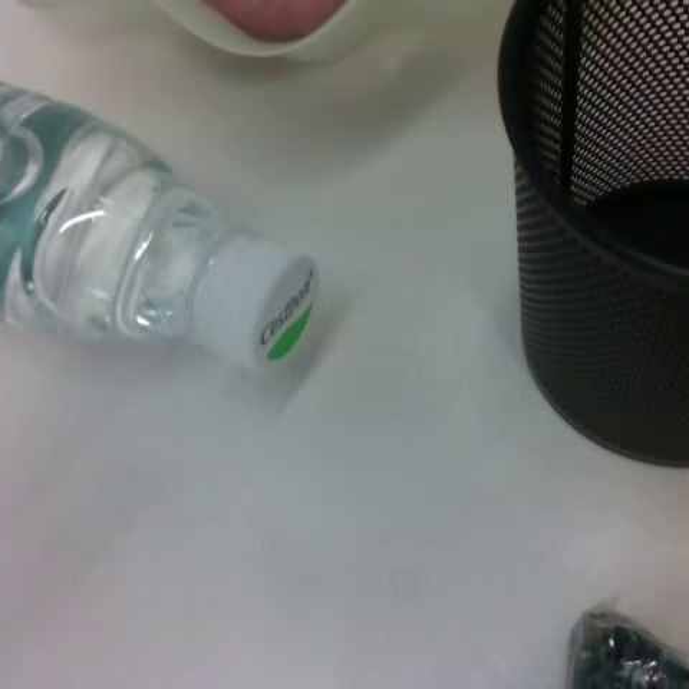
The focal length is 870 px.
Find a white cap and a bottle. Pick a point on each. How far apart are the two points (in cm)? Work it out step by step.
White cap: at (256, 294), depth ≈ 20.5 cm
Bottle: at (75, 236), depth ≈ 21.2 cm
Gap in the image plane ≈ 4.7 cm
Depth gap = 21.2 - 20.5 = 0.7 cm
Distance = √(gap in the image plane² + depth gap²) = √(4.7² + 0.7²) = 4.8 cm
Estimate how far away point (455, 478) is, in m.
0.22
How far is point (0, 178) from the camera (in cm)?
21.3
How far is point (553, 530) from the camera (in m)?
0.21
